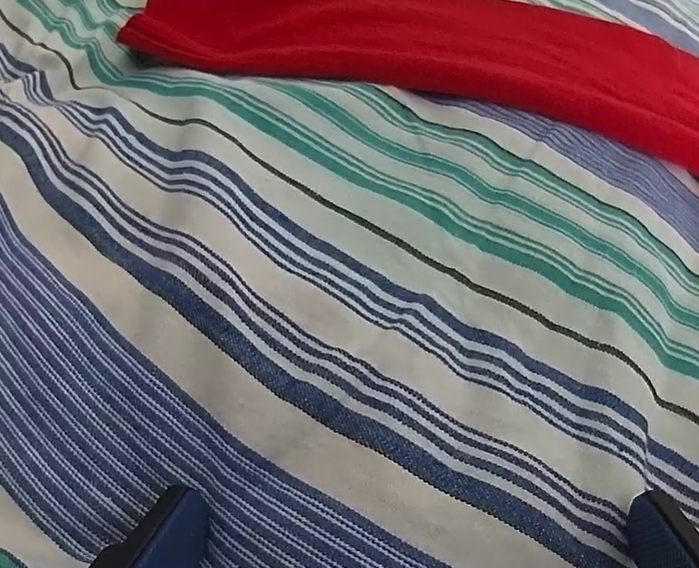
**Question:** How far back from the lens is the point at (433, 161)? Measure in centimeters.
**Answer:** about 16.9 cm

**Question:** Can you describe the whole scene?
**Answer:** A folded red cloth lies across the top of a slightly wrinkled striped fabric. The fabric has blue, green, dark and off-white stripes running diagonally. The dark blue and black tips of a gripper show at the bottom corners.

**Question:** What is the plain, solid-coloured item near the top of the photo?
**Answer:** A folded red cloth

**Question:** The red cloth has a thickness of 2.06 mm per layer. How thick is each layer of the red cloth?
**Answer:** Each layer of the red cloth is 2.06 mm thick.

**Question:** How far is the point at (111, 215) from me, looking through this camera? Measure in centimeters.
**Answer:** about 14.4 cm

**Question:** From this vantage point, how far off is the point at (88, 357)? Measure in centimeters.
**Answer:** about 11.4 cm

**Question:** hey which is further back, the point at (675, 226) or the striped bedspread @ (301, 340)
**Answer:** the point at (675, 226)

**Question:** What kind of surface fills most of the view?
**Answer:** Striped fabric, like a bedspread

